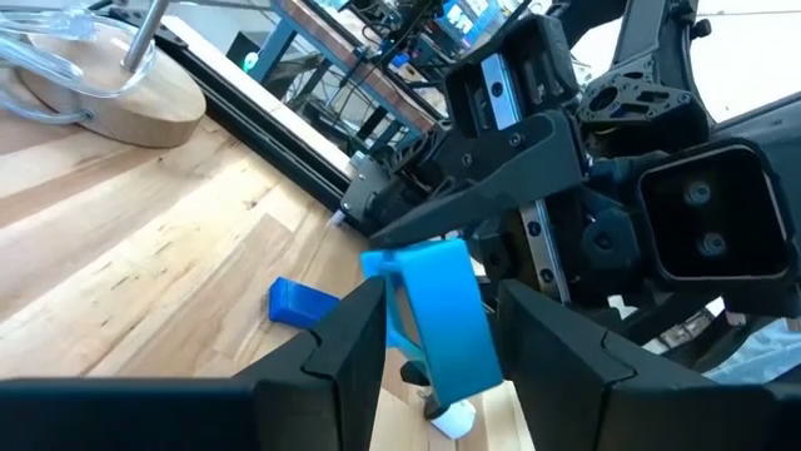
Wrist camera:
the small blue block seen at (302, 305) left or right of hand: Left
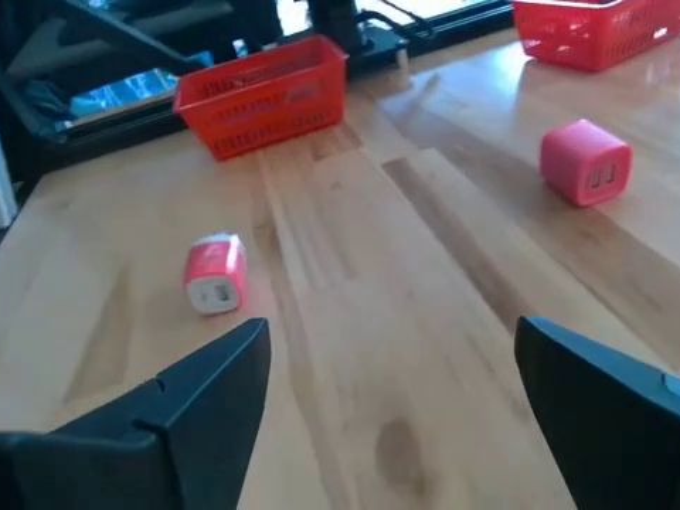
the pink cube left or right of hand: Right
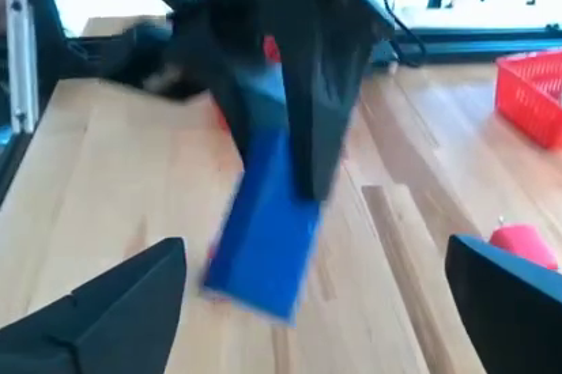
the blue block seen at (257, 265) left or right of hand: Left
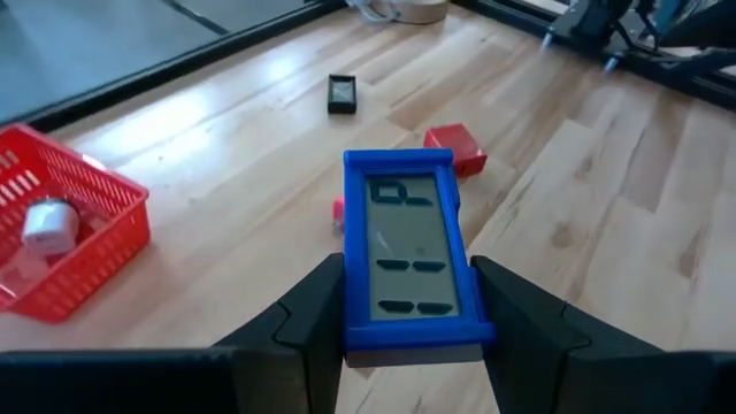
the red block seen at (451, 137) left or right of hand: Right
